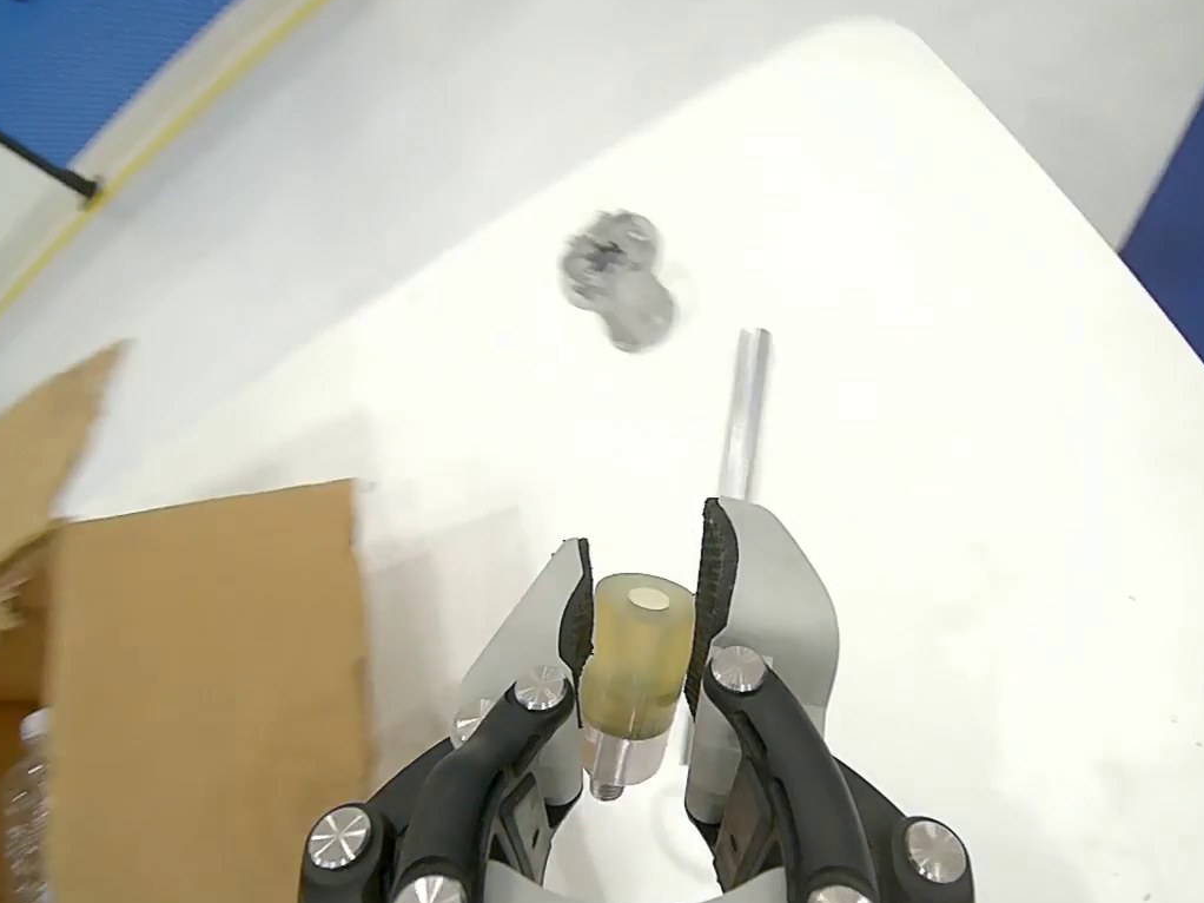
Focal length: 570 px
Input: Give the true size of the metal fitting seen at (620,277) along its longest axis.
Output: 7.0 centimetres
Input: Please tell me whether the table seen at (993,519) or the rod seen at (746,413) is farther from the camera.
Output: The rod
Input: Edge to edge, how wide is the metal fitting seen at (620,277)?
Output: 5.0 centimetres
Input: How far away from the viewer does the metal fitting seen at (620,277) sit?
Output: 28.9 centimetres
